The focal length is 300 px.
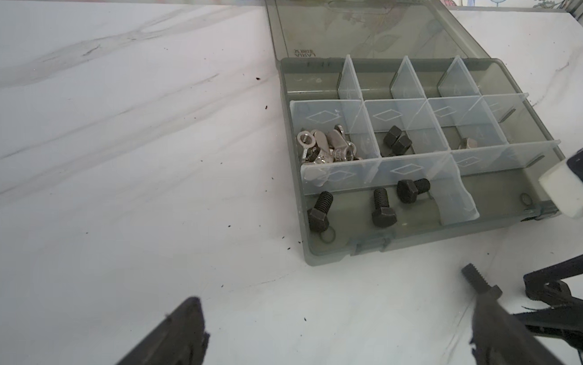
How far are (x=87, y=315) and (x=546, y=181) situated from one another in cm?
32.6

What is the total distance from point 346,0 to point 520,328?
0.490 meters

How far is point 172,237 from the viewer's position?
0.919 feet

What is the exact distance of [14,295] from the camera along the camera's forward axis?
259mm

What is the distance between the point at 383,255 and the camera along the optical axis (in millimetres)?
282

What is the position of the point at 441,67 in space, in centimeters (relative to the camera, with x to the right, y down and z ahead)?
(19.2, -13.7, 34.6)

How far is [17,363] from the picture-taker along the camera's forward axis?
242 mm

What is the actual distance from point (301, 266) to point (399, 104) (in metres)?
0.177

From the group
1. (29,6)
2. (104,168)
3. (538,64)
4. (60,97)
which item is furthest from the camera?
(538,64)

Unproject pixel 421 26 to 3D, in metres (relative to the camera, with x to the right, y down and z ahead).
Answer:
(0.208, -0.233, 0.432)

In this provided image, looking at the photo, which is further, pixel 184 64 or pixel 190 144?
pixel 184 64

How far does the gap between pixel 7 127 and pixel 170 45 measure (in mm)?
165

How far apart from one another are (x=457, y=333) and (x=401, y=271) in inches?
2.58

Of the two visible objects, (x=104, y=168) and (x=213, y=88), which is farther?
(x=213, y=88)

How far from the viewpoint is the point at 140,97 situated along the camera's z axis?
339mm

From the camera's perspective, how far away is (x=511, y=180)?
1.064 ft

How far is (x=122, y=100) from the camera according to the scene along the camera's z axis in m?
0.335

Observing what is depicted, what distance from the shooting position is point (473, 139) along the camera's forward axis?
12.76 inches

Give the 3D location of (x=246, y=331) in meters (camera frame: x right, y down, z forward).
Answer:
(-0.031, 0.104, 0.254)

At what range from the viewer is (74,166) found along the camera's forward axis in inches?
11.88

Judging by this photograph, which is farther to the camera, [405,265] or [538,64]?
[538,64]

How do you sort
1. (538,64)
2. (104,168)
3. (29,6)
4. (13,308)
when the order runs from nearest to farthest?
(13,308)
(104,168)
(29,6)
(538,64)

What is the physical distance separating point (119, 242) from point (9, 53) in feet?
0.790
